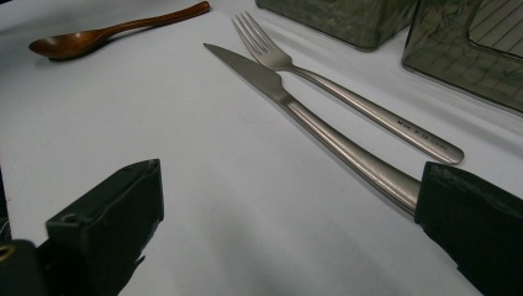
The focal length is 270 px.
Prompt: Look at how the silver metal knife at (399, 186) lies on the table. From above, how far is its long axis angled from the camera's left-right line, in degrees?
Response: 54°

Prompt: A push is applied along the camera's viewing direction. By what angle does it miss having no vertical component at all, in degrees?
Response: 51°

